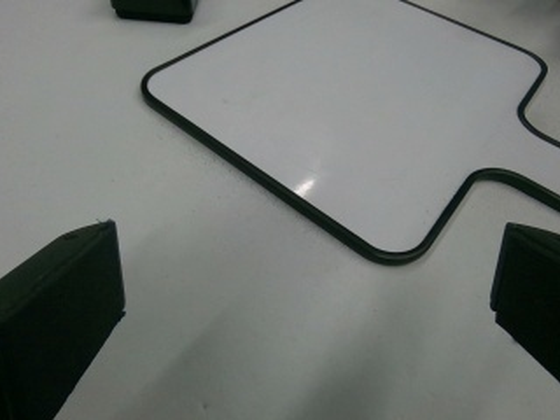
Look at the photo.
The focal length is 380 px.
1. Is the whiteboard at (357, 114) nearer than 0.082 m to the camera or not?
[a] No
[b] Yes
a
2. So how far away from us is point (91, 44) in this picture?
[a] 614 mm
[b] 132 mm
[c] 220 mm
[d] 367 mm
c
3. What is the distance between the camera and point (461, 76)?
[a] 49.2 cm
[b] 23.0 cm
b
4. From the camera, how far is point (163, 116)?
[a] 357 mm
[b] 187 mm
b
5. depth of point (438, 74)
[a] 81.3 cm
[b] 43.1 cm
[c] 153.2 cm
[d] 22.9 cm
d
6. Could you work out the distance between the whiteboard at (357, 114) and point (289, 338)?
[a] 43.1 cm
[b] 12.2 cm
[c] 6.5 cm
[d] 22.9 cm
b
